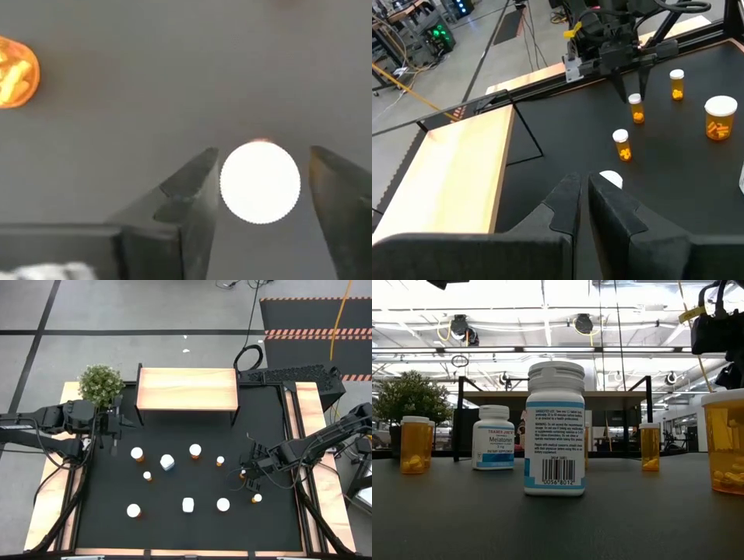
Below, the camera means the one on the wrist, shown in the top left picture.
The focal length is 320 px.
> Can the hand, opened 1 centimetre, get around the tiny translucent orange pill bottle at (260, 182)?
no
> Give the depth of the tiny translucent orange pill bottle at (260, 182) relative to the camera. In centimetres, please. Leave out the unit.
11.1
